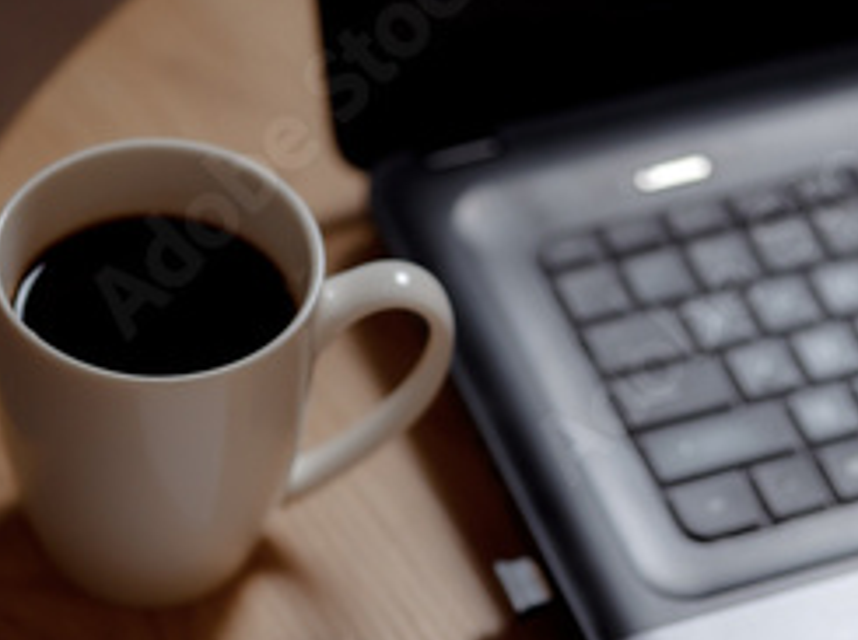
From this vantage point, how far off is the black coffee at (155, 295), in m? Digits only. 0.704
Which is closer to where the photo was taken from, the white ceramic mug at (194, 428) or the surface at (828, 180)? white ceramic mug at (194, 428)
If I'm looking through this camera, how far away is the mug handle at (407, 393), in m? Digits only. 0.727
What distance is the keyboard key at (719, 442) from the camera at, in m? Digits only. 0.740
Tell me the distance from the viewpoint to the surface at (124, 554). (Unit: m) Digits only. 0.716
Distance of the mug handle at (407, 393) relative to the white ceramic mug at (194, 428), in m? Digits only. 0.070
quick q: the surface at (278, 253) under 0.9 m from the cam? (yes/no) yes
Looking at this photo, what's the depth of the surface at (457, 225), in m? Digits only. 0.774
